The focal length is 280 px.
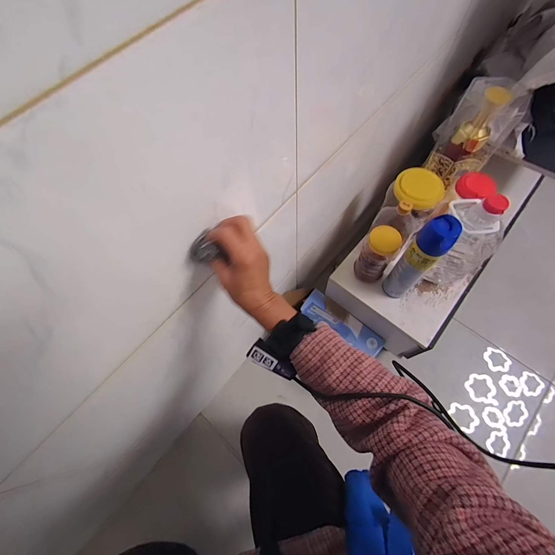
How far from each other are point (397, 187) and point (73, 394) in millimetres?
773

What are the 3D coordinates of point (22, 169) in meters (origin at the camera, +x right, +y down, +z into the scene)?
(-0.165, -0.070, 0.184)

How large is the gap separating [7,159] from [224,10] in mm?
193

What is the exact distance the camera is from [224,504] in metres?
0.821

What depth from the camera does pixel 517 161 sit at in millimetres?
800

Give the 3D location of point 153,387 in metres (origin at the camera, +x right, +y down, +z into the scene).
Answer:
(-0.230, 0.203, 0.525)

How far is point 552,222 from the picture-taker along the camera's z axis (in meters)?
1.080

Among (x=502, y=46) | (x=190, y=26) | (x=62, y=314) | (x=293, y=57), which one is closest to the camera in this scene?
(x=190, y=26)

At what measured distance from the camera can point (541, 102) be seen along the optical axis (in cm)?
80.4

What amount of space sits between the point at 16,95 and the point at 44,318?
0.613ft

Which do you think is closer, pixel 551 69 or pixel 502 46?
pixel 551 69

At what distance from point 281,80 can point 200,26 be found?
0.122 metres

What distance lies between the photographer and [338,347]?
344 millimetres

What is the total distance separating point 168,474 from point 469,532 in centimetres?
90.2

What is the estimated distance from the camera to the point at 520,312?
1.032 m

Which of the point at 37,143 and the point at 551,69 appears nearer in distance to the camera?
the point at 37,143

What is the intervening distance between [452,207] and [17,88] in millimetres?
665

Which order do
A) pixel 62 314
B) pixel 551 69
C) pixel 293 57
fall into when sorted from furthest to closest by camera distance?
pixel 551 69
pixel 293 57
pixel 62 314

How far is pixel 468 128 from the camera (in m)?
0.707

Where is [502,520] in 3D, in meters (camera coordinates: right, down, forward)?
(0.168, 0.182, 0.212)

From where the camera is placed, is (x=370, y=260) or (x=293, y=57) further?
(x=370, y=260)

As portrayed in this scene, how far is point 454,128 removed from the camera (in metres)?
0.801

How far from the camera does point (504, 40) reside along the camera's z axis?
1.030m
